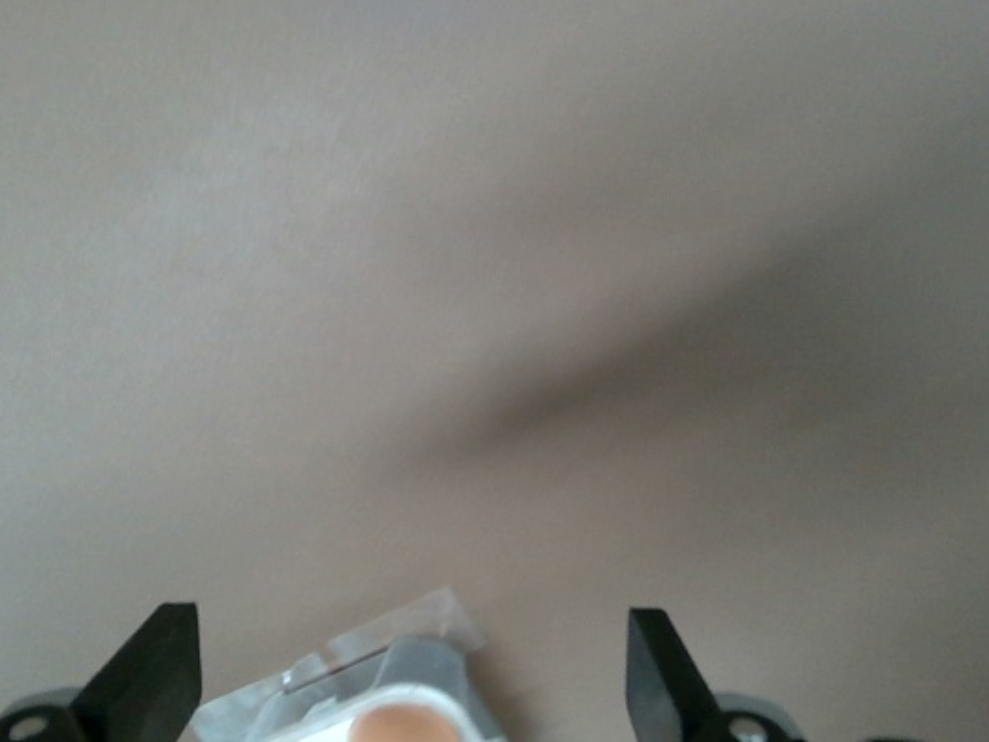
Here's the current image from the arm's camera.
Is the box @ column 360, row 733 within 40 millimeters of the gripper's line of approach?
No.

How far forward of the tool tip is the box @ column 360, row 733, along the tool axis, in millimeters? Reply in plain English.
Measured along the approach axis, the fingertips are short of the box @ column 360, row 733 by 82 millimeters.

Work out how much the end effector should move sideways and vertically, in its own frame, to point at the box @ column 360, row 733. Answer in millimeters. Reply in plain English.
To line the gripper up with the box @ column 360, row 733 in its own frame, it should move 26 millimeters to the left and 82 millimeters down.

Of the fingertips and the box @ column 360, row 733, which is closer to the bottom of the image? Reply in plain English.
The box @ column 360, row 733 is nearer the bottom of the image than the fingertips.

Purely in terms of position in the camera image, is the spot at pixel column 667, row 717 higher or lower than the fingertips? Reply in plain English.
In the camera image, the spot at pixel column 667, row 717 appears lower than the fingertips.

